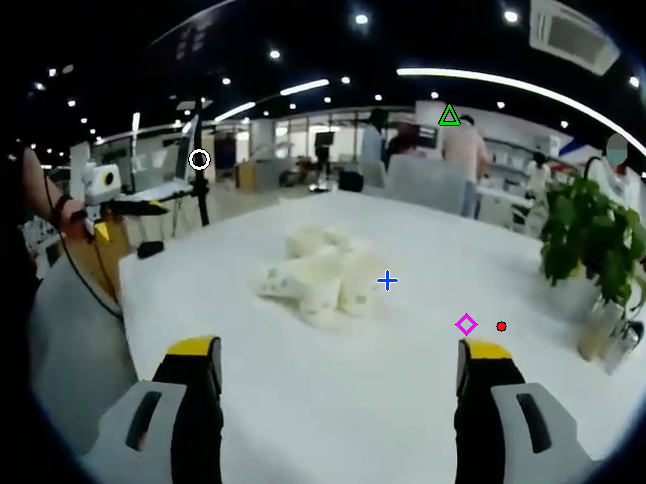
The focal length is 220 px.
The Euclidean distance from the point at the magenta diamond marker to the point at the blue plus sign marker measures one hundred eighty-one millimetres.
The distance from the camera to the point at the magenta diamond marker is two hundred eighty-seven millimetres.
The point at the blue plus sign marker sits four hundred twenty-one millimetres from the camera.
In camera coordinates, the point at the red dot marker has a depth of two hundred sixty-four millimetres.
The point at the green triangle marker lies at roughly three thousand seven hundred fifty-six millimetres from the camera.
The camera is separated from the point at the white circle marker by seven hundred thirty-three millimetres.
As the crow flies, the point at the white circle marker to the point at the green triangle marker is five thousand one hundred ninety-five millimetres.
